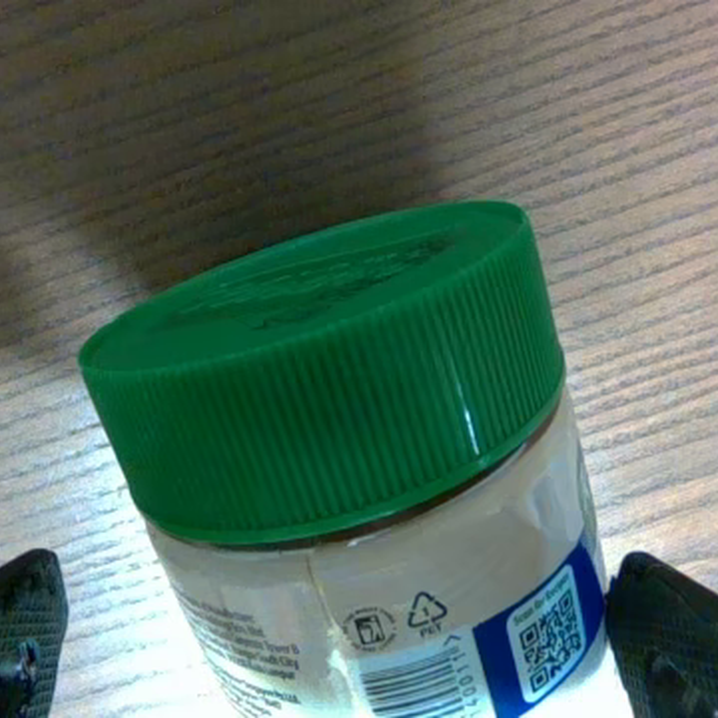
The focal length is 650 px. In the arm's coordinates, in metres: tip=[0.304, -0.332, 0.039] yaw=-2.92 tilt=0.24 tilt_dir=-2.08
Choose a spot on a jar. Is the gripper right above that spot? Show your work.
Jar: at (348, 501)
Spot straight below the gripper: (326, 589)
Offset right in the picture ~ -0.001 m
Offset up in the picture ~ 0.025 m
Picture right, in the arm's axes = (cos(yaw), sin(yaw)) = (cos(-2.92), sin(-2.92)) = (-0.976, -0.220)
Picture up, in the arm's axes = (-sin(yaw), cos(yaw)) = (0.220, -0.976)
Move = offset right * picture right + offset up * picture up = -0.001 * (-0.976, -0.220) + 0.025 * (0.220, -0.976) = (0.006, -0.024) m
New position = tip + move = (0.304, -0.332) + (0.006, -0.024) = (0.310, -0.356) m
Distance to move = sqrt(0.006**2 + (-0.024)**2) = 0.025 m
Lined up (within 0.02 m)? 0.025 >= 0.02, so no
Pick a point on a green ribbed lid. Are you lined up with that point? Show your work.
Green ribbed lid: at (328, 369)
Spot straight below the gripper: (326, 589)
Offset right in the picture ~ -0.002 m
Offset up in the picture ~ 0.039 m
Picture right, in the arm's axes = (cos(yaw), sin(yaw)) = (cos(-2.92), sin(-2.92)) = (-0.976, -0.220)
Picture up, in the arm's axes = (-sin(yaw), cos(yaw)) = (0.220, -0.976)
Move = offset right * picture right + offset up * picture up = -0.002 * (-0.976, -0.220) + 0.039 * (0.220, -0.976) = (0.011, -0.038) m
New position = tip + move = (0.304, -0.332) + (0.011, -0.038) = (0.315, -0.370) m
Distance to move = sqrt(0.011**2 + (-0.038)**2) = 0.040 m
Lined up (within 0.02 m)? 0.040 >= 0.02, so no
